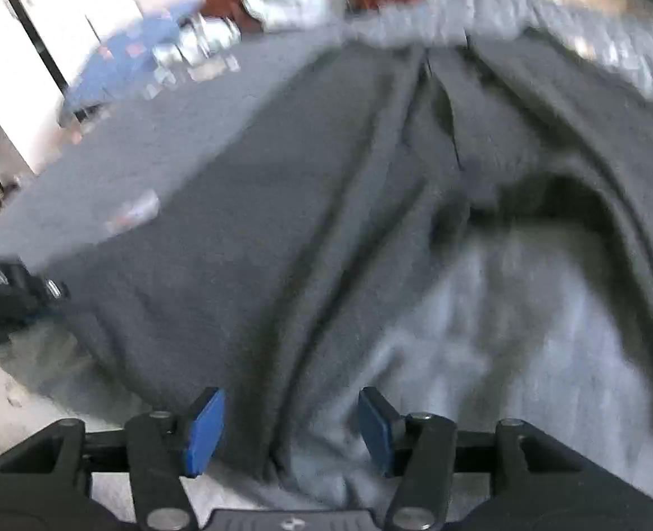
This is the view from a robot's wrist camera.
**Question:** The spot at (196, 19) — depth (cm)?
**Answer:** 74.4 centimetres

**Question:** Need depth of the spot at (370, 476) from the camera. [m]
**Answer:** 0.160 metres

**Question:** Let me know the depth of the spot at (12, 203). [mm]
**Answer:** 495 millimetres

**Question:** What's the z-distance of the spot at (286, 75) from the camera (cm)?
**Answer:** 48.0 centimetres

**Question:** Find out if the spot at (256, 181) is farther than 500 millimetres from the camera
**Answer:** no

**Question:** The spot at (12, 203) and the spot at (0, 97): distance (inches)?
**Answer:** 54.3 inches

